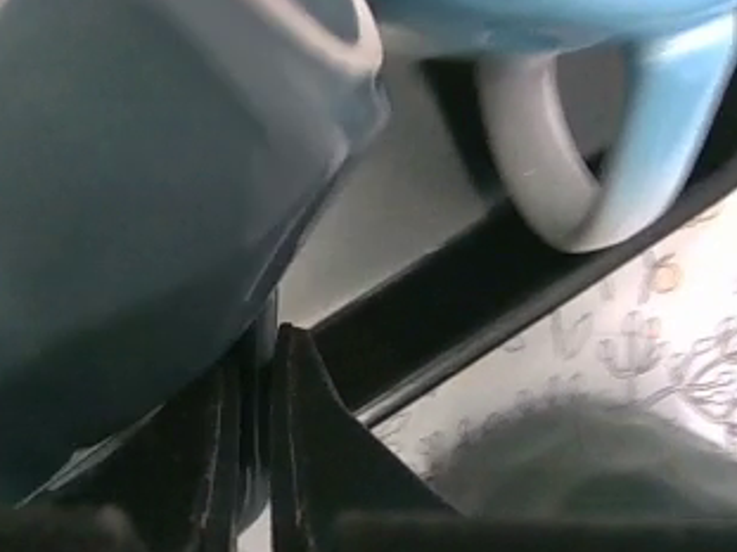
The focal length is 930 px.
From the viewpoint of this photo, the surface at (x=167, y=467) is 8.8 cm away.
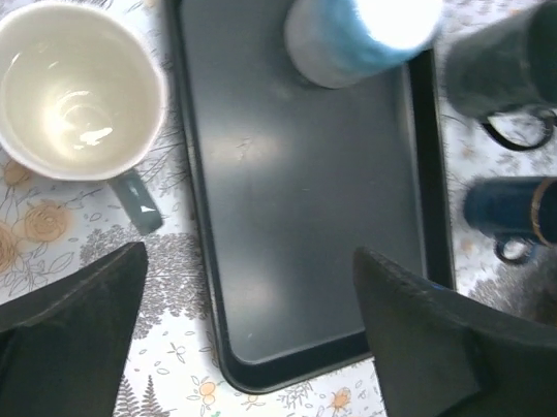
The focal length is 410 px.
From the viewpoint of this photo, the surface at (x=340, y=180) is 36.9 cm away.
